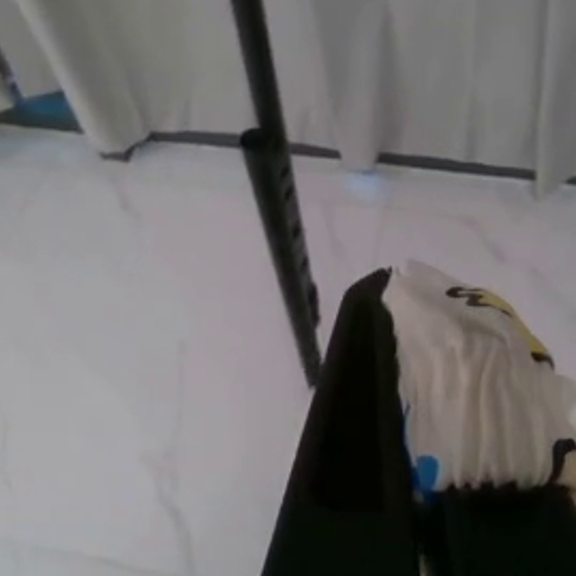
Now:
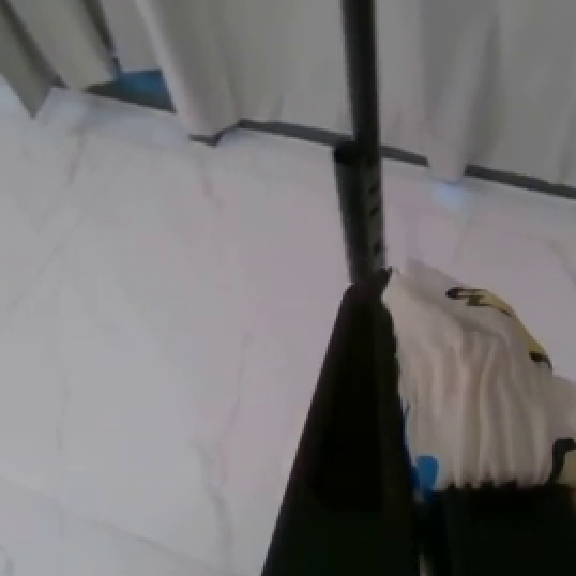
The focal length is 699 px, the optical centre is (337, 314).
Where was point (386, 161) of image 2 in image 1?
[299, 157]
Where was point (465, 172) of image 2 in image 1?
[378, 160]
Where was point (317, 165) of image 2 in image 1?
[232, 169]
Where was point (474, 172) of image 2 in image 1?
[386, 159]
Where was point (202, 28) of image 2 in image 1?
[99, 45]
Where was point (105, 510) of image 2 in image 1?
[60, 538]
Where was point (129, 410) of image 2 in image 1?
[71, 435]
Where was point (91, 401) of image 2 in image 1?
[30, 432]
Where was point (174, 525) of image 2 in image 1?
[132, 542]
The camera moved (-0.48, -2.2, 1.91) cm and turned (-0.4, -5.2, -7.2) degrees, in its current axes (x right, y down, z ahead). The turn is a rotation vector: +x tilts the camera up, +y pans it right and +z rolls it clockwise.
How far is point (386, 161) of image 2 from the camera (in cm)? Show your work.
Same point in image 1: (299, 157)
Lens distortion: small
With the camera's turn undone = (299, 157) rotated by (0.4, 5.2, 7.2) degrees = (383, 152)
Disparity in y = 152 - 161 = -9 px, too small to triangulate
Depth ≈ 152.4 cm
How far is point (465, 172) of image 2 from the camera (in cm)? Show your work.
Same point in image 1: (378, 160)
Lens distortion: small
With the camera's turn undone = (378, 160) rotated by (0.4, 5.2, 7.2) degrees = (462, 164)
Disparity in y = 164 - 172 = -8 px, too small to triangulate
Depth ≈ 147.3 cm
